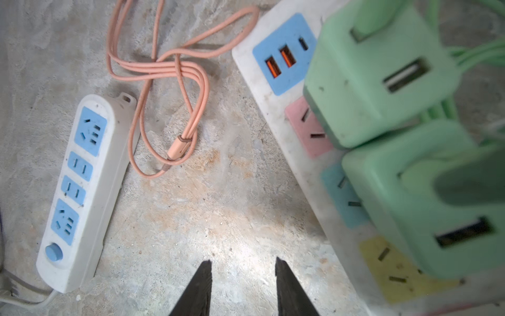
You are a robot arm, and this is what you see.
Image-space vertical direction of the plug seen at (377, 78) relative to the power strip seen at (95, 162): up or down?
Up.

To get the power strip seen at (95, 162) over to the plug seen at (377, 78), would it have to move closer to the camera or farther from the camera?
Closer.

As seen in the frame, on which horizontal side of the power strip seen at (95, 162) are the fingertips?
Right.

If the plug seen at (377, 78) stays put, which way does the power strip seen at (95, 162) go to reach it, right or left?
Right.

